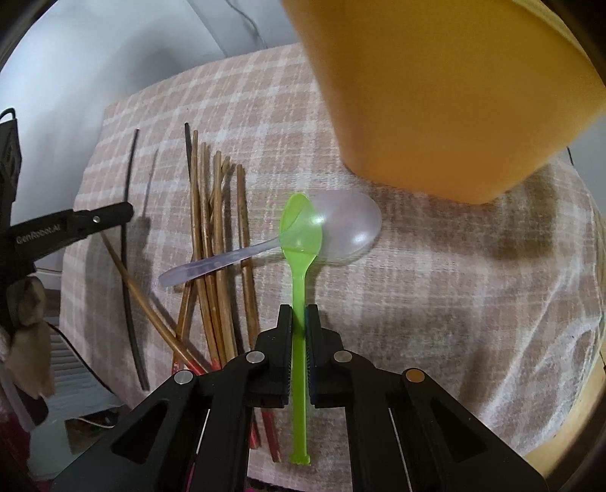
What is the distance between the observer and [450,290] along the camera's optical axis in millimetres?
117

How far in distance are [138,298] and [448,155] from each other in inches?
9.12

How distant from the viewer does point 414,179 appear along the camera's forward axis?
0.378 ft

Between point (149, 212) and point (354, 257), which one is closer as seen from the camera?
point (354, 257)

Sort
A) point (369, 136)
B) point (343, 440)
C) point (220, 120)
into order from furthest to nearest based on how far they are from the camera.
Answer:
1. point (220, 120)
2. point (343, 440)
3. point (369, 136)

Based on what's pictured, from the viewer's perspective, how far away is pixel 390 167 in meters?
0.111

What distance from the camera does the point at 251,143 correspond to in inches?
6.61

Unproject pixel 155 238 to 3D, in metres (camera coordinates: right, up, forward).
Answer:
(-0.126, 0.011, 0.177)

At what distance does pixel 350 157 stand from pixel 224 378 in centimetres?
12.6

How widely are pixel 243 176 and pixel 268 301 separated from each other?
92 mm

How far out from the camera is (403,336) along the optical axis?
0.394 ft

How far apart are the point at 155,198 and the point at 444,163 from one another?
225 mm

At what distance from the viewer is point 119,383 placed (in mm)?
165

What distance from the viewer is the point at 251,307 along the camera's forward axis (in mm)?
142

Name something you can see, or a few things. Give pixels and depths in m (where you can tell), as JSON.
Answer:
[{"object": "clear plastic spoon", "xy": [341, 228]}, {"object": "brown chopsticks", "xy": [217, 245], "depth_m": 0.154}, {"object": "green plastic spoon", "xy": [299, 241], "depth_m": 0.139}]

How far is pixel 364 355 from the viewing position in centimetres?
12.4

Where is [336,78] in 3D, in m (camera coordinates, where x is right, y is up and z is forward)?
(0.013, 0.061, 0.065)

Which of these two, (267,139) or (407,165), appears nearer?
(407,165)
